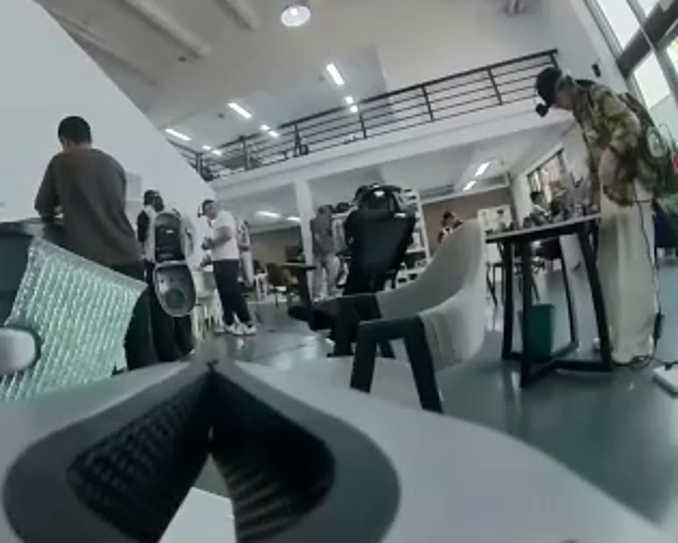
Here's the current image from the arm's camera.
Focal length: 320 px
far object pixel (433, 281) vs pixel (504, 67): Pixel (504, 67)
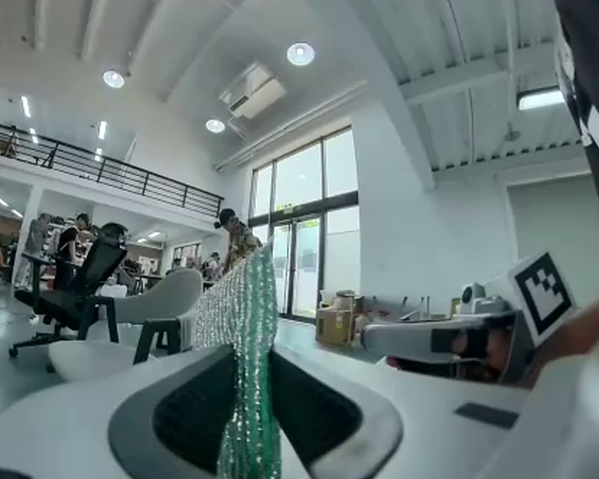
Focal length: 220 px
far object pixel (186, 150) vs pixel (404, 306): Pixel (186, 150)
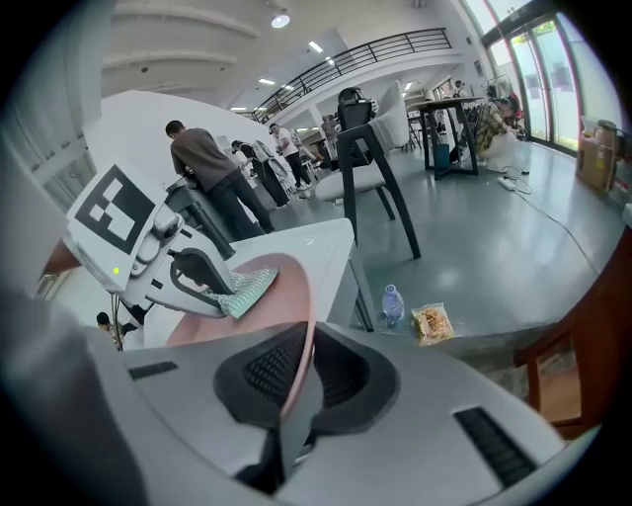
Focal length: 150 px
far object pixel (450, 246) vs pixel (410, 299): Pixel (450, 246)
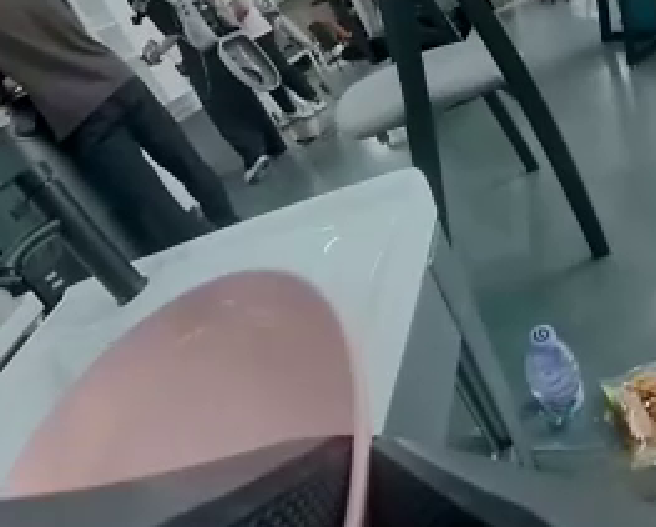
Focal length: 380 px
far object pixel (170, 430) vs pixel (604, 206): Pixel (604, 206)
